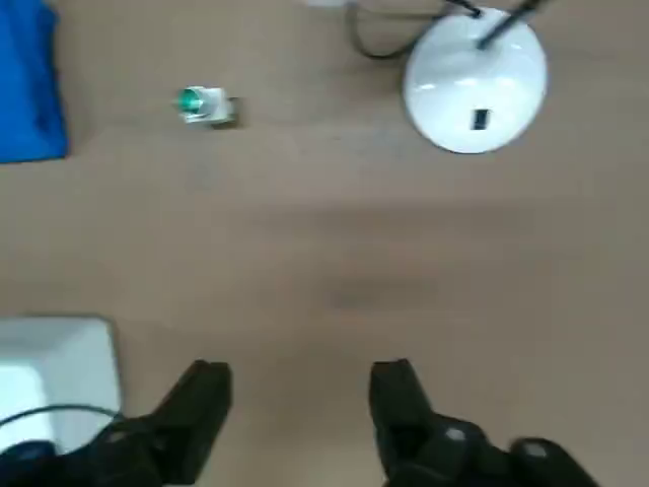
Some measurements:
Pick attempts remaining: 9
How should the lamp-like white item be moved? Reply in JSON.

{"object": "round white base with a dark stem", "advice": "Lift it gently by the base and keep the cable from snagging."}

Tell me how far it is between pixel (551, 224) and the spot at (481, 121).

About 5.6 in.

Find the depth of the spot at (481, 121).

About 15.8 in.

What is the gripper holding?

Nothing

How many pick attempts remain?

There are 9 pick attempts remaining.

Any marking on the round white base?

Yes, there is a small dark rectangle on its surface.

